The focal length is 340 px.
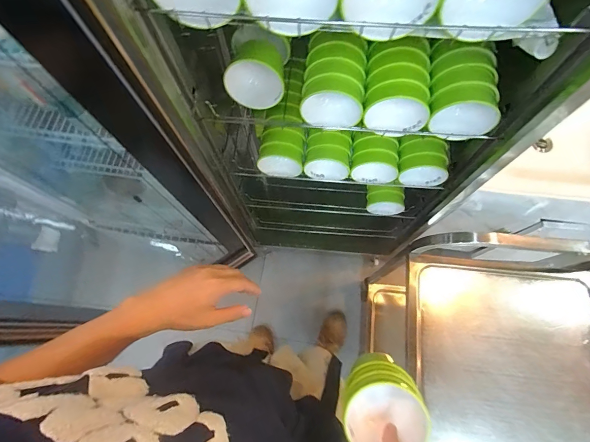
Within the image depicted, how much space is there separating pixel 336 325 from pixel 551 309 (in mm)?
837

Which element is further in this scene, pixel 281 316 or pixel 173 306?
pixel 281 316

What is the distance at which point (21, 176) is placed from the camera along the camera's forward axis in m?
1.05

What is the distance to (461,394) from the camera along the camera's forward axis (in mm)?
751

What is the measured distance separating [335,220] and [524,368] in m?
0.73

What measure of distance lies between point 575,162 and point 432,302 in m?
0.66

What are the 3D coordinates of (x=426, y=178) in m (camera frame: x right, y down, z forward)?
(0.320, -0.104, 0.819)

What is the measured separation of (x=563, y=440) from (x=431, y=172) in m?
0.64

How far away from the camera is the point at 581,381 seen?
0.75 meters

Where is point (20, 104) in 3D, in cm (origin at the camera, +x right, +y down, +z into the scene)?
(-70.6, -30.1, 86.6)

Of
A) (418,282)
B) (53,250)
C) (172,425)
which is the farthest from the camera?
(53,250)

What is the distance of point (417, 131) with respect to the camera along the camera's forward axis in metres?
0.61

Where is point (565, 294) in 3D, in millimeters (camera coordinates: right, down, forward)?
(629, 172, 783)

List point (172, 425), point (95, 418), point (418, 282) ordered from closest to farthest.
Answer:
point (95, 418) < point (172, 425) < point (418, 282)

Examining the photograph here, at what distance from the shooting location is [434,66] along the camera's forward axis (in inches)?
23.49

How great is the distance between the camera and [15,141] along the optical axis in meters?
0.93

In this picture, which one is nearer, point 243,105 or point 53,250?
point 243,105

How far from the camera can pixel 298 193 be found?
1.32 metres

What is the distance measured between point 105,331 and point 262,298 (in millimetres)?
1140

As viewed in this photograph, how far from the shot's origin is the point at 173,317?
448 millimetres

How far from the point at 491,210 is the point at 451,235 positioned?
1.377ft

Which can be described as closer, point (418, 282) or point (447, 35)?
point (447, 35)

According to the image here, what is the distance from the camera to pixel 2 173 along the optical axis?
1.02 m
